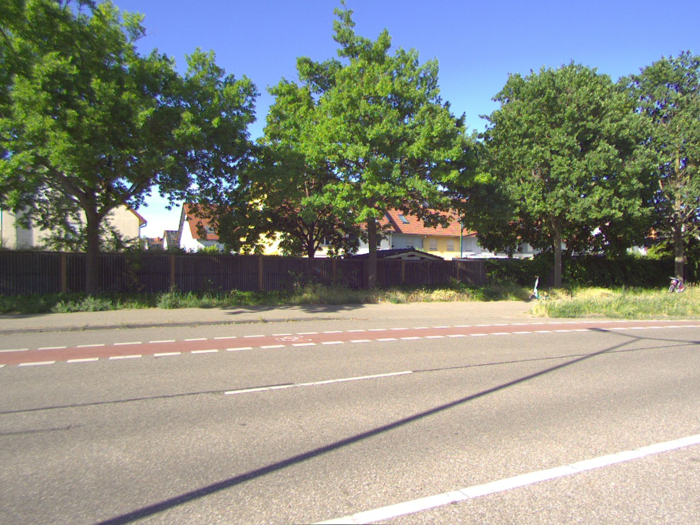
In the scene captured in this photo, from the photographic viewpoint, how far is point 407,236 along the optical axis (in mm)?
48822

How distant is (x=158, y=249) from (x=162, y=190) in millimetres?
3287

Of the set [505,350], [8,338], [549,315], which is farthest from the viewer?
[549,315]

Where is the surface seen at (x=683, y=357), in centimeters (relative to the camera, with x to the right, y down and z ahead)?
(592, 162, 774)

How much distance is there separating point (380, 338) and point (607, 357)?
4.42 m

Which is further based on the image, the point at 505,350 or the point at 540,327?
the point at 540,327

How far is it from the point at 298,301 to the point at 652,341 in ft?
40.7

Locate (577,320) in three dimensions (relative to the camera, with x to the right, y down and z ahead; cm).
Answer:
(710, 176, 1358)

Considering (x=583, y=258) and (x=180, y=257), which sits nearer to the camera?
(x=180, y=257)

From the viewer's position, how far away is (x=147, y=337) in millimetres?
9780

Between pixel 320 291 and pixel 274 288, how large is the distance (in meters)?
2.21

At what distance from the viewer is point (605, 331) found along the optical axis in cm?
1116

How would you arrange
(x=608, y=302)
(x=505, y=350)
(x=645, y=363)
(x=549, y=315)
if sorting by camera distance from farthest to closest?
(x=608, y=302)
(x=549, y=315)
(x=505, y=350)
(x=645, y=363)

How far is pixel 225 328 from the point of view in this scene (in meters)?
11.5

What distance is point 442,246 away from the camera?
2037 inches

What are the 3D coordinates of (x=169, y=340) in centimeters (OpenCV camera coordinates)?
(-396, 164, 935)

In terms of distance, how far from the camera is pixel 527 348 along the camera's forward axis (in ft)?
27.9

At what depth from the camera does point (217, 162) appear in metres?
17.4

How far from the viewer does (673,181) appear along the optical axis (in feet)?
101

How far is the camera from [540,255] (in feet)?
104

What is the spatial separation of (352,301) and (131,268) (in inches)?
360

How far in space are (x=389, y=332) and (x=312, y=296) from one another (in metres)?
8.62

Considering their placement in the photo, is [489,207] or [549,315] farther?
[489,207]
